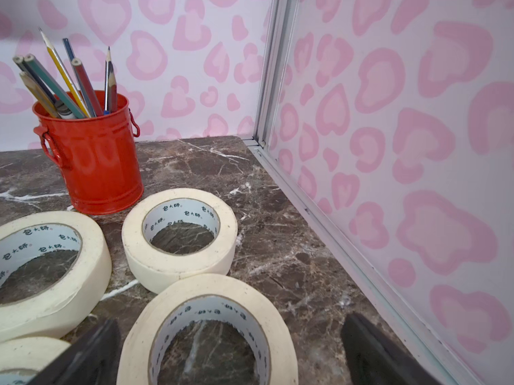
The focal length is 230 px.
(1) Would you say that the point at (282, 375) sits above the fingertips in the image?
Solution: No.
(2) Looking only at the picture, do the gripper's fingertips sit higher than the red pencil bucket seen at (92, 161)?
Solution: No.
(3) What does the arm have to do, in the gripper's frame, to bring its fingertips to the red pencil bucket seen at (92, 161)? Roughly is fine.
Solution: Left: 15 cm / up: 1 cm / forward: 18 cm.
